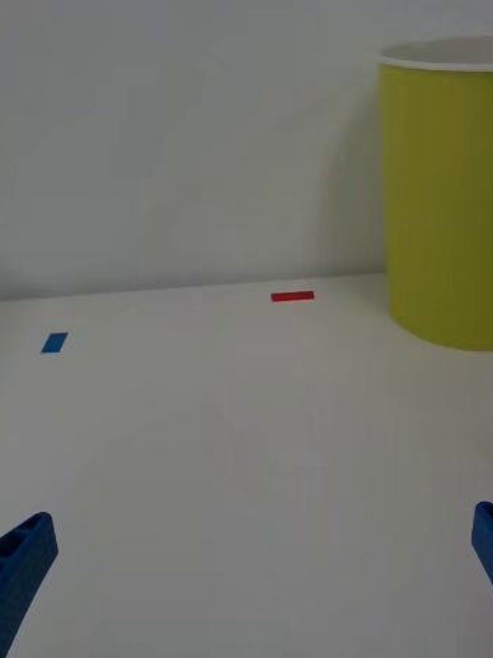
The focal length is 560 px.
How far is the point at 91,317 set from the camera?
0.619m

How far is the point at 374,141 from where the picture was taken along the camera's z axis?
57.3 centimetres

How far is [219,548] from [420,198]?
305mm

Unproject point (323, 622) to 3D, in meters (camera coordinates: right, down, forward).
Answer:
(0.040, 0.154, 0.283)

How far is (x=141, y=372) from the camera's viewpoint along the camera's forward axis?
0.514 m

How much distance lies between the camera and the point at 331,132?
1.869 feet

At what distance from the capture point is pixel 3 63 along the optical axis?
1.790 feet

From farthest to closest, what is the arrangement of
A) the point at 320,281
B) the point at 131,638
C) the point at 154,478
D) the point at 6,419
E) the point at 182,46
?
the point at 320,281 > the point at 182,46 > the point at 6,419 > the point at 154,478 > the point at 131,638

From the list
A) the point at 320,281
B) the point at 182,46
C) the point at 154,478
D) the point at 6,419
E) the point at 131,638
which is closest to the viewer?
the point at 131,638

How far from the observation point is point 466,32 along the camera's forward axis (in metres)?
0.522

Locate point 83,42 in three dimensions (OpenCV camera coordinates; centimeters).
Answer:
(-14.8, -26.1, 53.5)

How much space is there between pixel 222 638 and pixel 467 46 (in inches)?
20.66

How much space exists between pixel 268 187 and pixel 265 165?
0.073 feet

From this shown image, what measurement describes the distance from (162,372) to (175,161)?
0.731 feet

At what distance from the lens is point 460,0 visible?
1.673ft

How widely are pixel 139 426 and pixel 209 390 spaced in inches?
2.70

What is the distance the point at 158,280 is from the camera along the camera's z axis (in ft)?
2.157

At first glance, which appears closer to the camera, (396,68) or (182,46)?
(396,68)

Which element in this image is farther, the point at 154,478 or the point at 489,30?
the point at 489,30

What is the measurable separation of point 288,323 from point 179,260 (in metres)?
0.158

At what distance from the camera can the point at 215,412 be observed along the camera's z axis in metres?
0.453

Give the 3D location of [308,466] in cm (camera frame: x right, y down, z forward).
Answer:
(4.4, 9.6, 38.7)

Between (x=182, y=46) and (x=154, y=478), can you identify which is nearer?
(x=154, y=478)
